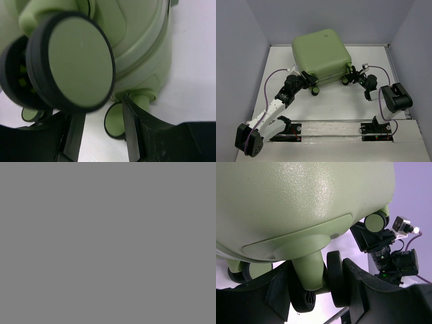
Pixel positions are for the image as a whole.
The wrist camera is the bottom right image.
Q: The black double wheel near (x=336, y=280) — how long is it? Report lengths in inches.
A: Around 2.0 in
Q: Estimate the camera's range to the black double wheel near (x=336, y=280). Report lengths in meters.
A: Around 0.113 m
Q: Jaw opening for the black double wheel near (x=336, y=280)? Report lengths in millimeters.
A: Around 14 mm
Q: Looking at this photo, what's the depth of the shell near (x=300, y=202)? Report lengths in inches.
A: Around 2.9 in
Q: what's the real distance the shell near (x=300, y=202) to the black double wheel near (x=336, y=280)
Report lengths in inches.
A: Around 2.8 in
